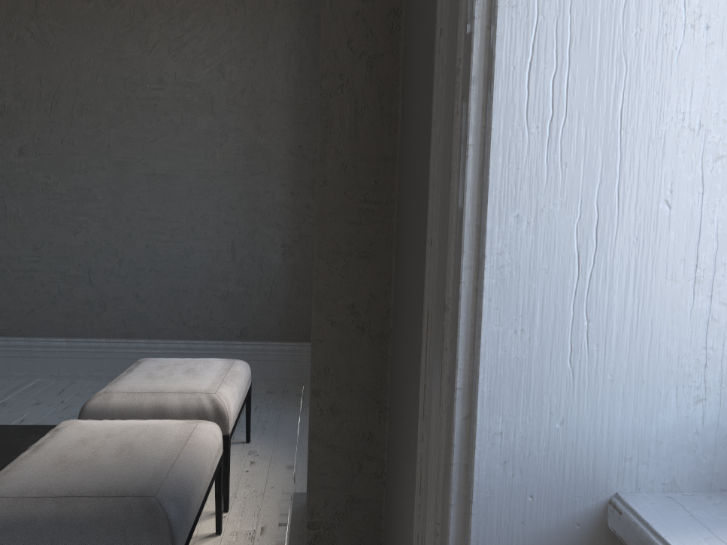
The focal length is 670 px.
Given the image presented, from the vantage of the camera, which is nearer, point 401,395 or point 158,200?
point 401,395

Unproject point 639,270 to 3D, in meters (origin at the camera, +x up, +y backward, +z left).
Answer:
(0.00, -0.74, -0.31)

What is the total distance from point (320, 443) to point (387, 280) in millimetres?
441

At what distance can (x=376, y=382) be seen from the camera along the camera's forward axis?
1.67m

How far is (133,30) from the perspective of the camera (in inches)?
176

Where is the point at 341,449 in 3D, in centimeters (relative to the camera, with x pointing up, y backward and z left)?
(-44, -168, 5)

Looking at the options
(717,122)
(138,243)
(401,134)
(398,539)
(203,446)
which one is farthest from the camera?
(138,243)

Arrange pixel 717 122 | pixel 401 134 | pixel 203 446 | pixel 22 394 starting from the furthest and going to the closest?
pixel 22 394 → pixel 203 446 → pixel 401 134 → pixel 717 122

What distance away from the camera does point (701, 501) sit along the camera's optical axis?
0.74m

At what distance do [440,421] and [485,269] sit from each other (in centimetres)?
20

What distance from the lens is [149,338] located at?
4655mm

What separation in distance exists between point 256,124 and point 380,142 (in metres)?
3.13

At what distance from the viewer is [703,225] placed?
0.74m

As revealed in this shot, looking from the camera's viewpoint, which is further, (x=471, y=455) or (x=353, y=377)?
(x=353, y=377)

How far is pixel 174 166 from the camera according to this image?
15.0ft

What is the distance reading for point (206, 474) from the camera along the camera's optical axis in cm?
213

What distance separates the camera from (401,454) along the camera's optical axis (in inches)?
55.6

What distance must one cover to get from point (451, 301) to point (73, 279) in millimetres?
4325

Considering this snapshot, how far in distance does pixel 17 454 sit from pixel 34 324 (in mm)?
2339

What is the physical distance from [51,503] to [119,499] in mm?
162

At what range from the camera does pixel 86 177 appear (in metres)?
4.53

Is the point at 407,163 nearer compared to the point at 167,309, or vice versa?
the point at 407,163

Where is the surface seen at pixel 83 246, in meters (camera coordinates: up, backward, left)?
(0.17, -4.57, 1.87)
